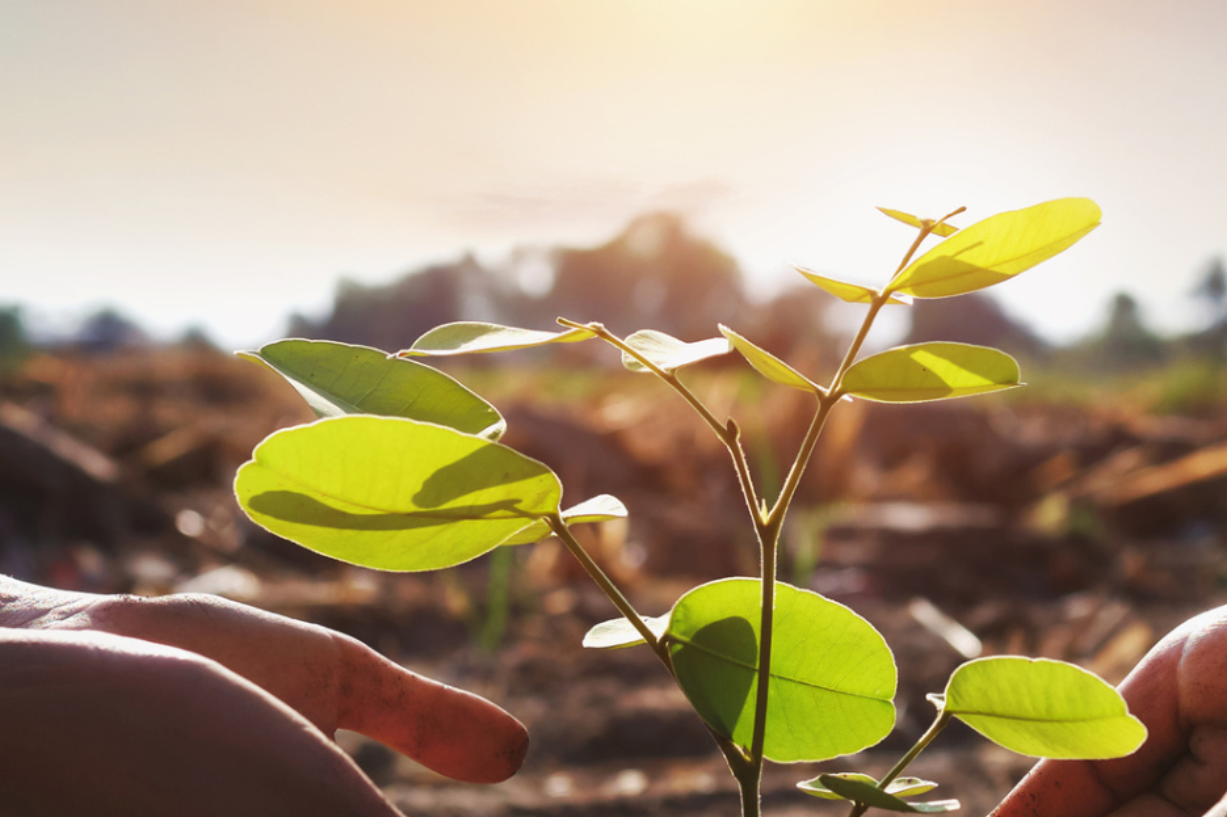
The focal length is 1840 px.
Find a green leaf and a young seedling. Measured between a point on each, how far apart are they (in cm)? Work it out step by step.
Green leaf: at (394, 491), depth: about 40.0 cm
Young seedling: at (725, 630), depth: about 43.0 cm
Offset across the image: about 7.7 cm
Depth offset = 43.0 - 40.0 = 3.0 cm
Distance = sqrt(offset across the image^2 + depth offset^2) = sqrt(7.7^2 + 3.0^2) = 8.3 cm
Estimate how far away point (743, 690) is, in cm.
43.5
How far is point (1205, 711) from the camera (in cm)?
48.8
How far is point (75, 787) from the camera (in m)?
0.35
